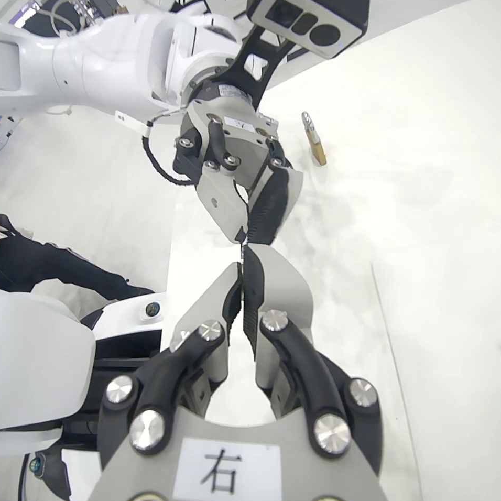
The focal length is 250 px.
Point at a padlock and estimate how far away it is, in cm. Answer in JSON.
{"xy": [315, 148], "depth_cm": 30.7}
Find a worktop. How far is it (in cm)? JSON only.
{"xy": [443, 181], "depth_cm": 23.7}
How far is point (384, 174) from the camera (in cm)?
27.2
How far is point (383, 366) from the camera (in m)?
0.198
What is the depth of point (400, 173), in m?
0.263
